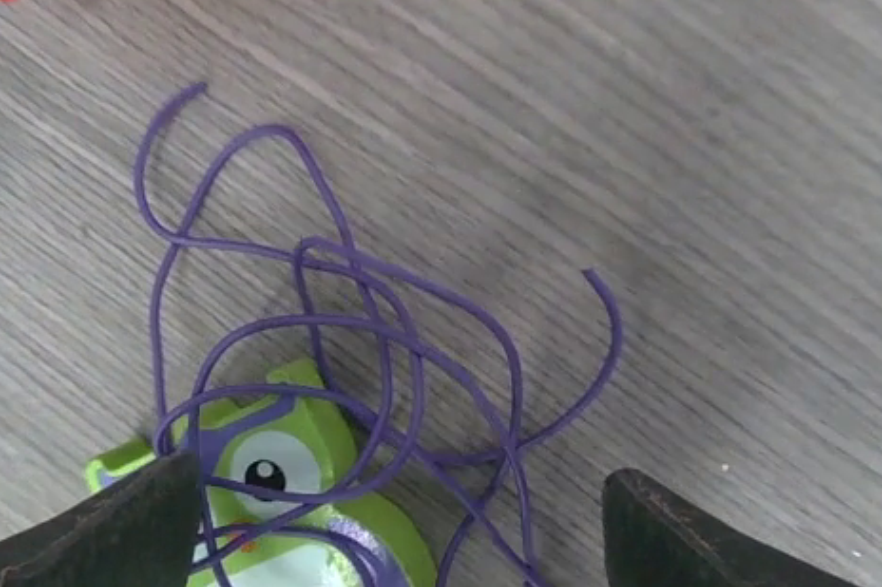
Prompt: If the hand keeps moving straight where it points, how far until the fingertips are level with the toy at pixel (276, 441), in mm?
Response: approximately 6 millimetres

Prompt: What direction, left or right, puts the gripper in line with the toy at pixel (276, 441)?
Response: left

